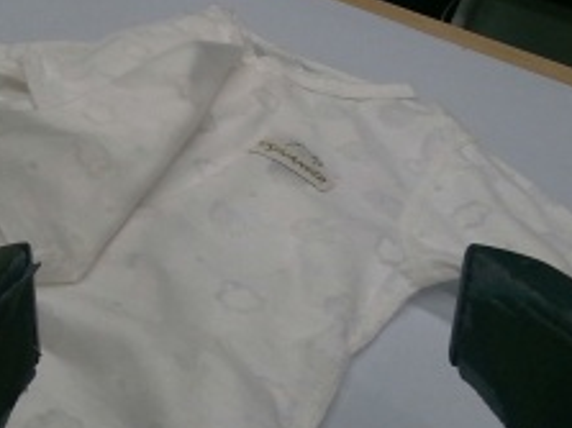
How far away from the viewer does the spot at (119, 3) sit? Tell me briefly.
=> Maybe 0.356 m.
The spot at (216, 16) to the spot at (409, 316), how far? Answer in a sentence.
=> I'd say 0.214 m.
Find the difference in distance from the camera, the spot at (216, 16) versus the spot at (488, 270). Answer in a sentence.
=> The spot at (216, 16) is farther by 0.235 m.
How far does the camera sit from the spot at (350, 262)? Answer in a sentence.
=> I'd say 0.215 m.
